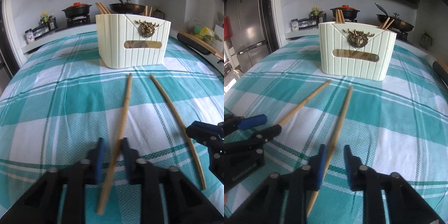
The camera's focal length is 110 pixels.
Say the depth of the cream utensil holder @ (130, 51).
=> Approximately 7.6 in.
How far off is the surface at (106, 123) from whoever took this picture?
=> Approximately 5.6 in.
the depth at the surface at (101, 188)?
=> Approximately 3.6 in.
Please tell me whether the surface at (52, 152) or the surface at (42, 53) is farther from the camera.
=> The surface at (42, 53).
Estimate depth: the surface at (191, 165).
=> Approximately 3.8 in.
